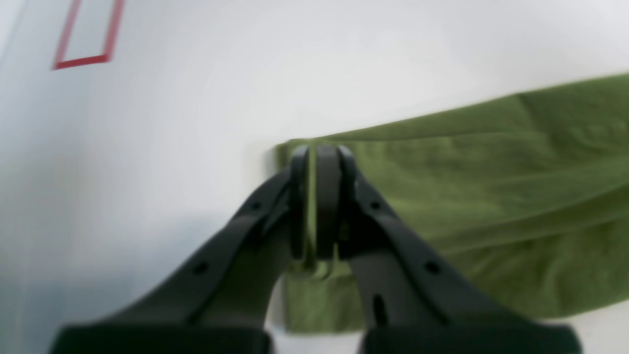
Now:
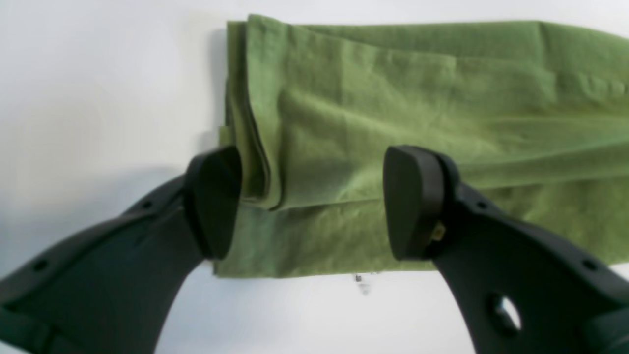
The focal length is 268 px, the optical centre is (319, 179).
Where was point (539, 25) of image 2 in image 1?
[519, 97]
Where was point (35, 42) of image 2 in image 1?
[166, 177]
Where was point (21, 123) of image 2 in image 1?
[158, 230]
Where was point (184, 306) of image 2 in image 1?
out of view
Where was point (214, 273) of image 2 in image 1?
[287, 331]
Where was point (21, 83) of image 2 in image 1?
[158, 204]
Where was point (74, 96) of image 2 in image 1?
[189, 208]
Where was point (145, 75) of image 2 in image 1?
[231, 186]
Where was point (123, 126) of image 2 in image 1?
[218, 223]
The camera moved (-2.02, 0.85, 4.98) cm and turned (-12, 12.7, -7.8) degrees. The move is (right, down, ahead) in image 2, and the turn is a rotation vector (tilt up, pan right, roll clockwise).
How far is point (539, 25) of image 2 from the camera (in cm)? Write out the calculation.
Same point in image 1: (519, 97)
Lens distortion: small
Without the rotation = (519, 97) rotated by (12, -12.7, 7.8) degrees = (461, 70)
Disparity in x = 461 - 539 = -78 px
Pixels from centre = 461 - 319 = 142 px
Depth = (focal length · move right - pixels from centre · move ahead) / disparity = (268 · (-2.02) - 142 · 4.98) / (-78) = (-541.36 - 707.16) / (-78) = -1248.52 / (-78) = 16.0 cm
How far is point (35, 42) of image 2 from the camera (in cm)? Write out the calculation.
Same point in image 1: (166, 177)
Lens distortion: too large to triangulate
Depth by eye ≈ 15.5 cm
